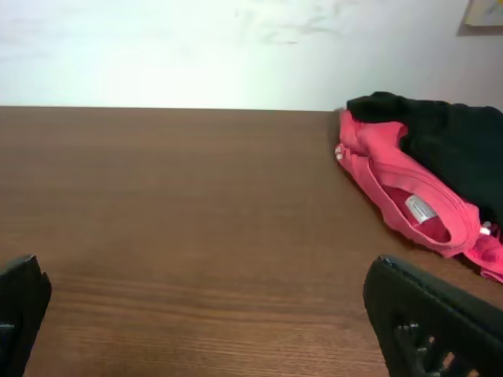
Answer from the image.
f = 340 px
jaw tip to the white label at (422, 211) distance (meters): 0.31
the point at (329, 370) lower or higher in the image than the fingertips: lower
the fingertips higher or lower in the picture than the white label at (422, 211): lower
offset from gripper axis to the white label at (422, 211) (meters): right 0.21, down 0.08
